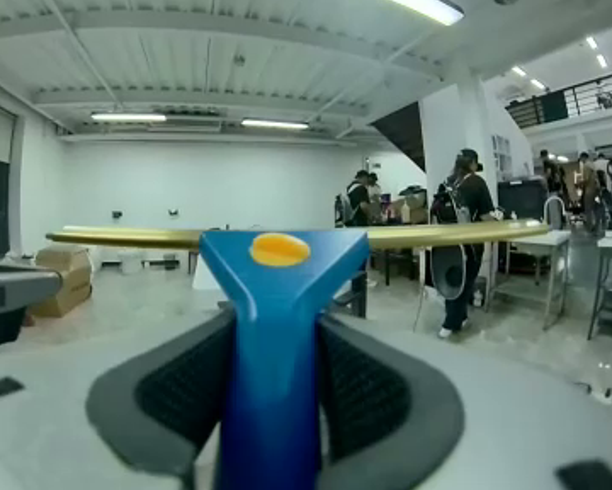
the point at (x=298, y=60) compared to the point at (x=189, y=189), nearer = the point at (x=298, y=60)
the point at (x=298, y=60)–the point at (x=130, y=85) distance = 2.36 m
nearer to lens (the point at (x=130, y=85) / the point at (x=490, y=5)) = the point at (x=490, y=5)
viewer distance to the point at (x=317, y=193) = 5.39 m
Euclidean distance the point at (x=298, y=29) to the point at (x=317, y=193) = 3.64 m
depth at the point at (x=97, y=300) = 2.73 m
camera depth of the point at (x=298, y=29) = 1.89 m
